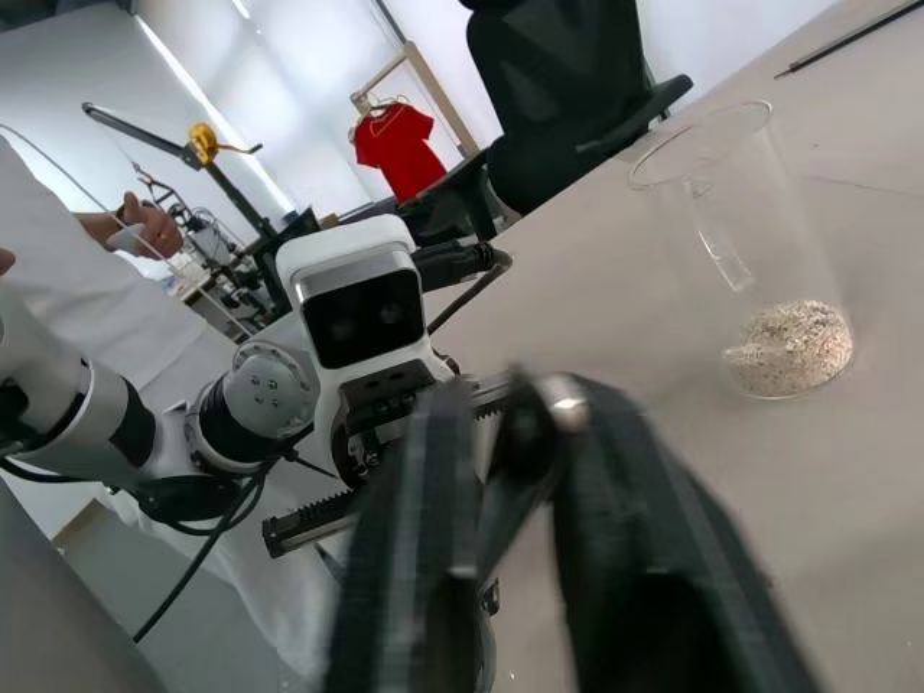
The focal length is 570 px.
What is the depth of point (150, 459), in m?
0.330
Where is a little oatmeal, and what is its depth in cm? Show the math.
Location: (790, 348)
Endpoints: (768, 307), (809, 388)
Size in pixels = √((809 − 768)² + (388 − 307)²) = 91 px
Real size ≈ 4.1 cm
Depth = focal length × real size / size in pixels = 570 × 4.1 / 91 = 25.7 cm
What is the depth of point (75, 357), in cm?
30.3
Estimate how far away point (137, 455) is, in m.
0.324
